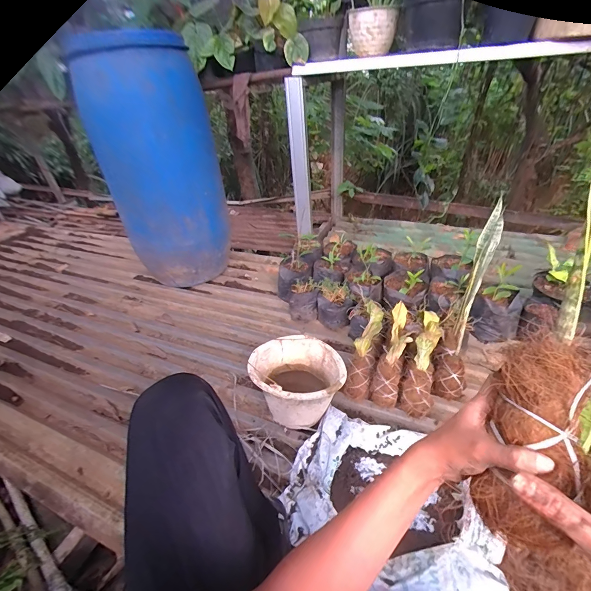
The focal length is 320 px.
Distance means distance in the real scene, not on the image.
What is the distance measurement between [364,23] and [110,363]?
56.10 inches

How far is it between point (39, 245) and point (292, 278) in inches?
68.75

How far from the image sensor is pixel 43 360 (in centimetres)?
115.9

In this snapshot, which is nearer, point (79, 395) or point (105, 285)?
point (79, 395)

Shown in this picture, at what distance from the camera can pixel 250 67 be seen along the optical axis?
1.296m

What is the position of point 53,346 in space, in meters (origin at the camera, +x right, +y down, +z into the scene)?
(-0.899, 0.189, 1.191)

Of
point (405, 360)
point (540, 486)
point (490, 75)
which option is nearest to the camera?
point (540, 486)

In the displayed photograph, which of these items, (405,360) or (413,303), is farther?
(413,303)

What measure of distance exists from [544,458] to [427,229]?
5.455 ft

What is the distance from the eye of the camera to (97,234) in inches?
83.71

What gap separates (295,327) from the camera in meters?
1.230

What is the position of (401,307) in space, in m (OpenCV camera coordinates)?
(0.337, 0.037, 1.016)

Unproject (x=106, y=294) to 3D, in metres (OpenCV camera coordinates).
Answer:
(-0.867, -0.006, 1.471)

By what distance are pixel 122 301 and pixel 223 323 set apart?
495mm

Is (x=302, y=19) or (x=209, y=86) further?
(x=209, y=86)

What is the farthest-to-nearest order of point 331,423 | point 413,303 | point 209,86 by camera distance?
point 209,86 → point 413,303 → point 331,423

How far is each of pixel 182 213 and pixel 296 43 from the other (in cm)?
74.9

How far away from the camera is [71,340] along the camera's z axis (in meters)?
1.208

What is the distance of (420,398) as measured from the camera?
843 millimetres

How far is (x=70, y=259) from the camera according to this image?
1.746m

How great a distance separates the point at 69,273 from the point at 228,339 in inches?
43.10

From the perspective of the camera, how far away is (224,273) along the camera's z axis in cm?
153.5

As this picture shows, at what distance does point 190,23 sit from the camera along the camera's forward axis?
127.4cm
